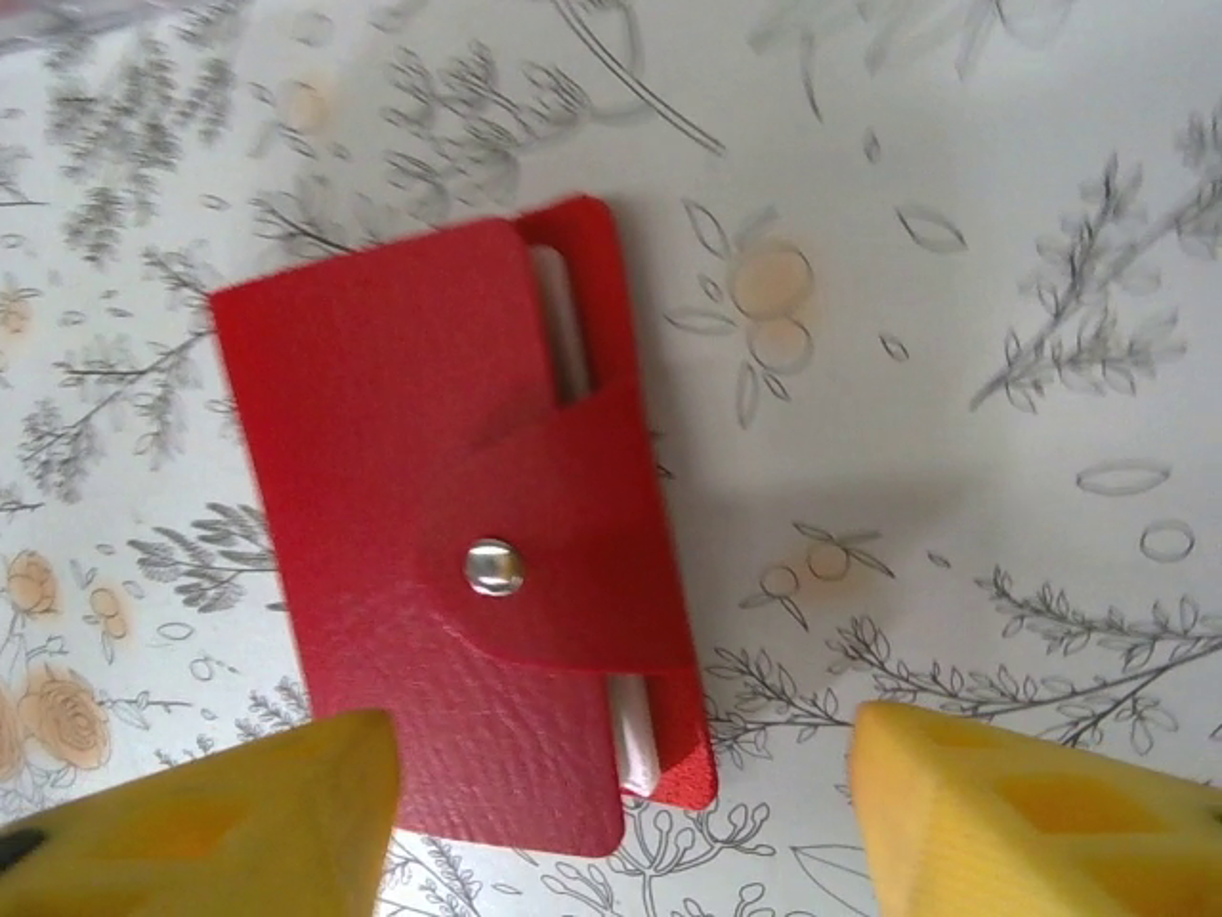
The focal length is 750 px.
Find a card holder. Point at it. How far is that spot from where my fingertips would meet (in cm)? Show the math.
Where the fingertips would meet: pixel (626, 742), depth ≈ 9.3 cm
Card holder: pixel (382, 440), depth ≈ 12.7 cm
Forward = object depth − fingertip depth = 12.7 − 9.3 = 3.4 cm
Right of the fingertips ≈ -4.1 cm
Down from the fingertips ≈ -3.9 cm
Straight-line distance = √(forward² + right² + down²) = √(3.4² + (-4.1)² + (-3.9)²) = 6.6 cm
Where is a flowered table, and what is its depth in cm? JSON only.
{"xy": [955, 287], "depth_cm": 10.9}
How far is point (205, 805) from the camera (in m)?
0.071
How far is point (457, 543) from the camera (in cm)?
12.1
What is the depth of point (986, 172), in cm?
10.5
